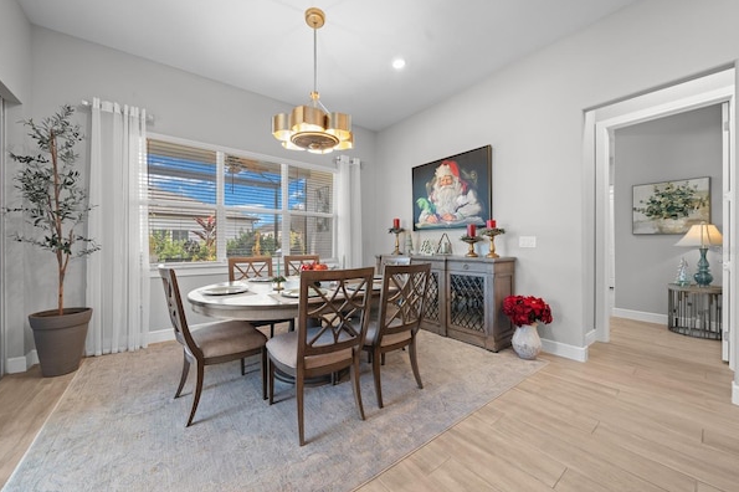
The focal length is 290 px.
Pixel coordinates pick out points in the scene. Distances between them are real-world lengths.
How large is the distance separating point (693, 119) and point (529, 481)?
4707 millimetres

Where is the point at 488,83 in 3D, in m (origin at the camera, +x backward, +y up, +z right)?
(-3.42, 1.84, 1.35)

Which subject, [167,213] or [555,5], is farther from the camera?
[167,213]

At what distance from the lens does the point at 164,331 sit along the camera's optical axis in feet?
10.2

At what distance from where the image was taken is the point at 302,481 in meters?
1.29

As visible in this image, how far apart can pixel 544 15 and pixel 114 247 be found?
4371 millimetres

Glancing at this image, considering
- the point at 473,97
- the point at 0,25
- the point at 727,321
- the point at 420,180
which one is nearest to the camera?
the point at 0,25

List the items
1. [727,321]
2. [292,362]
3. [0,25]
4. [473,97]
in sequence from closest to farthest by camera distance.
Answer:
1. [292,362]
2. [0,25]
3. [727,321]
4. [473,97]

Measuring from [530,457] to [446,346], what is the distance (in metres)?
1.59

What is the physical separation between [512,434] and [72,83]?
14.8 ft

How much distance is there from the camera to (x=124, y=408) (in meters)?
1.82

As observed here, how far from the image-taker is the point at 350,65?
315cm

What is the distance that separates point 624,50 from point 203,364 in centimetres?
387

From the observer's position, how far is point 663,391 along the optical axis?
7.01 ft

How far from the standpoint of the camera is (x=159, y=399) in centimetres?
193

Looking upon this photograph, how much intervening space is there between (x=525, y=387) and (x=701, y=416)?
0.93 metres

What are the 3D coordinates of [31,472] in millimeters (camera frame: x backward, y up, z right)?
(-1289, -1036, -1543)

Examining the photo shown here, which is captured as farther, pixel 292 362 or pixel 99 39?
pixel 99 39

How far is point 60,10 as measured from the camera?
7.83 ft

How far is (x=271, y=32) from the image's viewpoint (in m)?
2.65

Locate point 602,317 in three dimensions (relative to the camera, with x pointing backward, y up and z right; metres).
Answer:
(-3.24, -0.77, 2.51)

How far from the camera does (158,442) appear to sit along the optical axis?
1.51m

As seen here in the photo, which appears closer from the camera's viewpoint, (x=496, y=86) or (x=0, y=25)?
(x=0, y=25)
